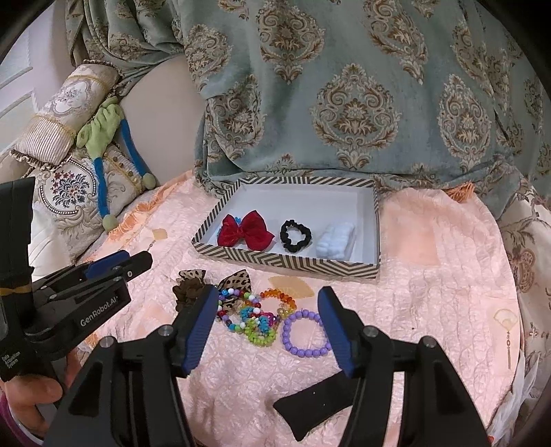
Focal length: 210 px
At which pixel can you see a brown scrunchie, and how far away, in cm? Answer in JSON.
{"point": [187, 291], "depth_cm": 29.1}
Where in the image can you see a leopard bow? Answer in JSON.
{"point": [238, 281]}
